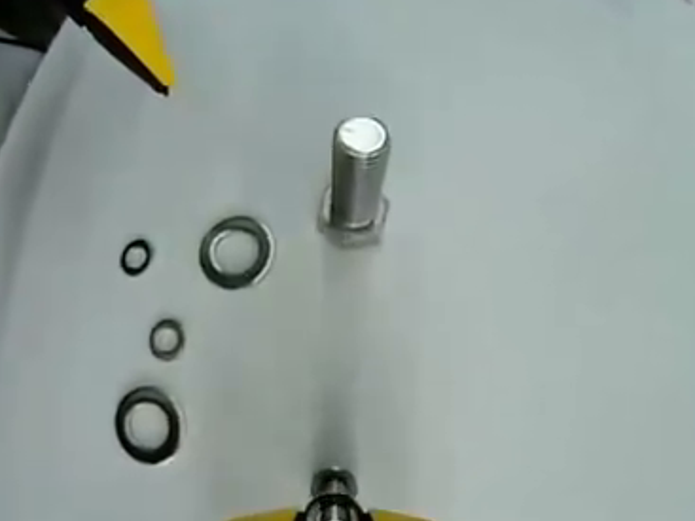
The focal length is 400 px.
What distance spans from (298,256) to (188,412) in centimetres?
8.5

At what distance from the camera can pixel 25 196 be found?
191 millimetres

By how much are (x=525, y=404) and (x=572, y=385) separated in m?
0.029

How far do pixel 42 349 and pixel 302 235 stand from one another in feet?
0.486

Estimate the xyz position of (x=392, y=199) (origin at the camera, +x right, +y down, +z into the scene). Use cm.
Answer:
(2.2, -3.0, 19.2)

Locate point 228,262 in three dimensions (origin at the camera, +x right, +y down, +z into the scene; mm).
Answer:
(-54, 0, 179)

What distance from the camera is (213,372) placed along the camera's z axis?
0.163 metres

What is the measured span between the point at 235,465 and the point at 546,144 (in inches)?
9.26

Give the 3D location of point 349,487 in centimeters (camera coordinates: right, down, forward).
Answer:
(0.2, 9.2, 14.6)

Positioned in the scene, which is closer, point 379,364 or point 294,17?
point 379,364

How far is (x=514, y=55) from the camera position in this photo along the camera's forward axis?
236mm

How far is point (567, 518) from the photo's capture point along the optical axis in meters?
0.145

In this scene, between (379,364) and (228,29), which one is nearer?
(379,364)

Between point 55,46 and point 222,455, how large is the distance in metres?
0.348

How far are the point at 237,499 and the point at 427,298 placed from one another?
122mm

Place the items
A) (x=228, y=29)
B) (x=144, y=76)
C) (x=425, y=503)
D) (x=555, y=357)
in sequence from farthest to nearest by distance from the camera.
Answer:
(x=228, y=29) > (x=555, y=357) > (x=425, y=503) > (x=144, y=76)

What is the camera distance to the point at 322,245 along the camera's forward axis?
183 mm

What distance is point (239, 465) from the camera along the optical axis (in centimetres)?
15.0

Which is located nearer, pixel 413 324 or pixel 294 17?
pixel 413 324

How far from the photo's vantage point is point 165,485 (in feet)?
0.474

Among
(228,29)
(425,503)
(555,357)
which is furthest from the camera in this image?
(228,29)

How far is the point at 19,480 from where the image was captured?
0.451 feet

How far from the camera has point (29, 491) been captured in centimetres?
13.6
